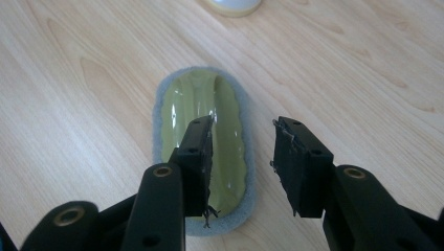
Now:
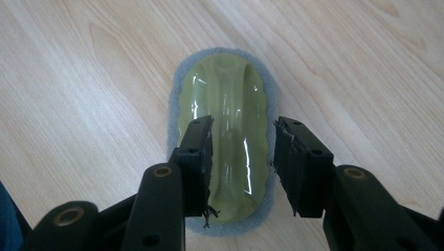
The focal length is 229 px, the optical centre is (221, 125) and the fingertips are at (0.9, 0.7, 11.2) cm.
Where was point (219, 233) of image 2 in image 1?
[205, 231]
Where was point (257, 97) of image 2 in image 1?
[229, 105]
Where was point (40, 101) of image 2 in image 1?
[33, 127]
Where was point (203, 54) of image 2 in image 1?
[180, 72]
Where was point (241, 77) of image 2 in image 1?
[212, 86]
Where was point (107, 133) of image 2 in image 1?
[96, 150]
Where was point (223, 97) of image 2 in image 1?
[197, 105]
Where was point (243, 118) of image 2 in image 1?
[217, 123]
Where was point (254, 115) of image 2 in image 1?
[228, 121]
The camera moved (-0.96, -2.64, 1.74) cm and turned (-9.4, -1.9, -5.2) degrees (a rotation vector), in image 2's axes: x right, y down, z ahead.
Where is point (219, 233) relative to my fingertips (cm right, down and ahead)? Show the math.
Match in image 1: (205, 231)
Lens distortion: small
Without the rotation = (205, 231) rotated by (9.4, 1.9, 5.2) degrees = (206, 187)
Disparity in y = 187 − 233 = -46 px
Pixels from centre = 187 − 125 = 62 px
Depth = (focal length × move down − pixels from centre × move ahead) / disparity = (229 × (-2.64) − 62 × 1.74) / (-46) = (-604.56 − 107.88) / (-46) = -712.44 / (-46) = 15.5 cm
Right of the camera = (x − centre x) × depth / focal length = (219 − 221) × 15.5 / 229 = -0.1 cm
Down from the camera = (y − centre y) × depth / focal length = (233 − 125) × 15.5 / 229 = 7.3 cm
From the fingertips = (right, down, depth) − fingertips = (-0.1, 7.3, 15.5) − (0.9, 0.7, 11.2) = (-1.0, 6.6, 4.3) cm
Between the fingers? no
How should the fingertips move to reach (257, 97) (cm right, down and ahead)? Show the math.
Match in image 1: (229, 105)
Lens distortion: small
Without the rotation = (229, 105) rotated by (9.4, 1.9, 5.2) degrees = (241, 67)
Disparity in y = 67 − 97 = -30 px
Pixels from centre = 67 − 125 = -58 px
Depth = (focal length × move down − pixels from centre × move ahead) / disparity = (229 × (-2.64) − (-58) × 1.74) / (-30) = (-604.56 − (-100.92)) / (-30) = -503.64 / (-30) = 16.8 cm
Right of the camera = (x − centre x) × depth / focal length = (257 − 221) × 16.8 / 229 = 2.6 cm
Down from the camera = (y − centre y) × depth / focal length = (97 − 125) × 16.8 / 229 = -2.1 cm
From the fingertips = (right, down, depth) − fingertips = (2.6, -2.1, 16.8) − (0.9, 0.7, 11.2) = (1.7, -2.8, 5.6) cm
Between the fingers? no
